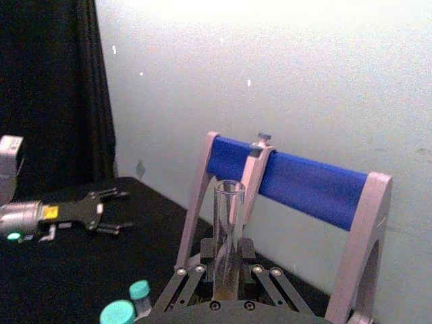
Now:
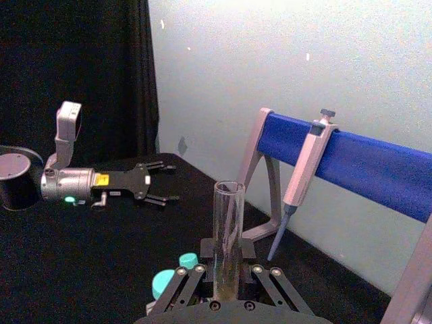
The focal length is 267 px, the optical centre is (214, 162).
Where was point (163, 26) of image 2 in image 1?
[115, 52]
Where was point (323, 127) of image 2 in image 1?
[261, 150]
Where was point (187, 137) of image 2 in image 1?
[145, 160]
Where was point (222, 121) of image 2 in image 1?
[176, 144]
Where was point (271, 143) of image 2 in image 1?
[219, 165]
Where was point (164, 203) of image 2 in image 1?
[117, 231]
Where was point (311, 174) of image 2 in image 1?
[254, 192]
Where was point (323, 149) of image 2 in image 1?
[263, 169]
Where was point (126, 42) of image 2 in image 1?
[77, 67]
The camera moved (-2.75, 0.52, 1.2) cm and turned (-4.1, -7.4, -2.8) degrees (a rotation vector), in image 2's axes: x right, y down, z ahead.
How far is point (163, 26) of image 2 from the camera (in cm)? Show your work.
Match in image 1: (115, 52)
Lens distortion: small
Corrected for the turn = (115, 52) rotated by (4.1, 7.4, 2.8) degrees = (156, 30)
Parallax in x = 156 - 163 = -7 px, too small to triangulate
Estimated depth ≈ 90.8 cm
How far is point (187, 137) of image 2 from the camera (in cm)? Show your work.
Match in image 1: (145, 160)
Lens distortion: small
Corrected for the turn = (145, 160) rotated by (4.1, 7.4, 2.8) degrees = (181, 139)
Parallax in x = 181 - 187 = -6 px, too small to triangulate
Estimated depth ≈ 91.9 cm
